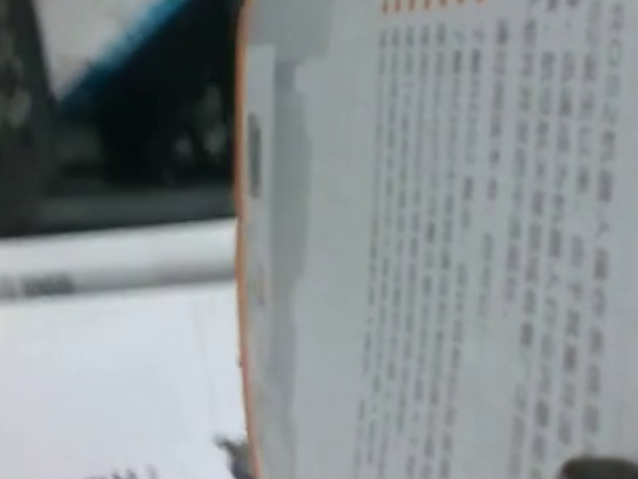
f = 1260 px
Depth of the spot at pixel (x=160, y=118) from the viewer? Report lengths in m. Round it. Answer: It's roughly 0.51 meters from the lens.
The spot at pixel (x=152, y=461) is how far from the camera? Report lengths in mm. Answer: Its depth is about 478 millimeters.
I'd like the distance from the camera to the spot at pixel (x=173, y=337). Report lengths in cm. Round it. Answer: Approximately 50 centimeters.
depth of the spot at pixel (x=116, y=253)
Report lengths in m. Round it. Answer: The depth is 0.51 meters.
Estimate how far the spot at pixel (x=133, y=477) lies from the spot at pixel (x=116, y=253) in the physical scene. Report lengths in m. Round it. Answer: 0.09 meters
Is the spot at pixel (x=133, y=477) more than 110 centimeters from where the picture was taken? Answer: no
